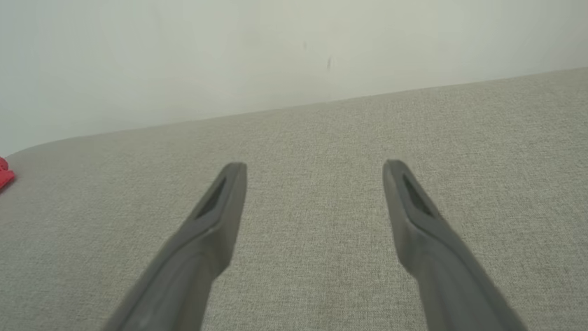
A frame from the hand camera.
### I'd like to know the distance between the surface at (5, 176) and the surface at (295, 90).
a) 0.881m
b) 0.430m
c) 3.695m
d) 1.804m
b)

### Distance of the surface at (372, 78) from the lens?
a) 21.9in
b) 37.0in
a)

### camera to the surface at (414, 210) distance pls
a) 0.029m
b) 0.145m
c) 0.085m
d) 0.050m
c)

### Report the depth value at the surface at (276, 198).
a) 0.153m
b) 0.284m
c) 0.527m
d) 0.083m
b)

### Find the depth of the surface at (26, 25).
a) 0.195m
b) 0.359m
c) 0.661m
c)

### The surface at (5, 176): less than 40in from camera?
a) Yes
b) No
a)

